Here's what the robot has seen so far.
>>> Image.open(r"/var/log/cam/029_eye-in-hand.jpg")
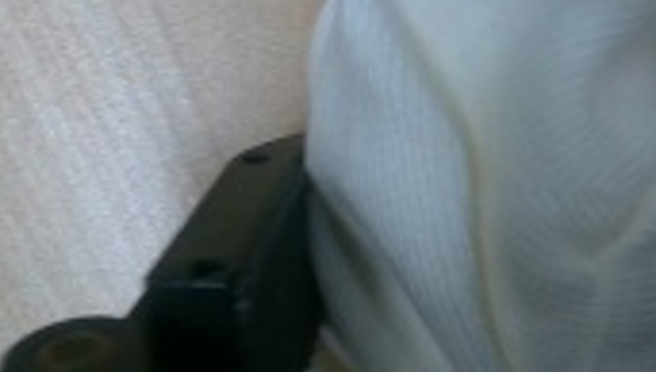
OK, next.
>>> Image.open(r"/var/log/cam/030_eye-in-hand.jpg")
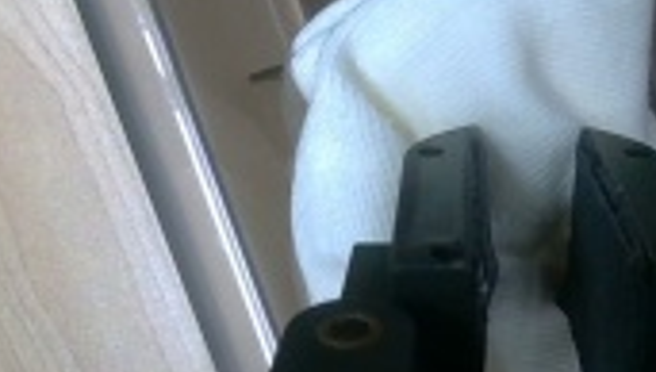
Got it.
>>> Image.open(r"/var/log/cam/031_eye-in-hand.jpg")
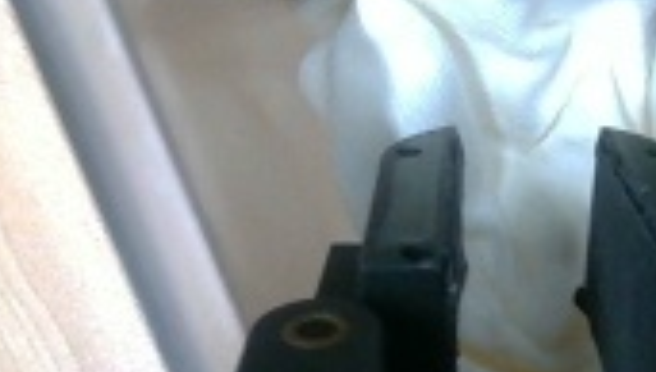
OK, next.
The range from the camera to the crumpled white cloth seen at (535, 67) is 9.5 cm.
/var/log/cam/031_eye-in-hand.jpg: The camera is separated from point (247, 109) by 15.9 cm.
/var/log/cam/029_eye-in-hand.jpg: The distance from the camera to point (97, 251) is 11.2 cm.
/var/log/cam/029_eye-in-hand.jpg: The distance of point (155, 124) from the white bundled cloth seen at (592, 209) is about 5.8 cm.
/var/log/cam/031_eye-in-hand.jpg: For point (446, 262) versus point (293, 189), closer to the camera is point (446, 262).
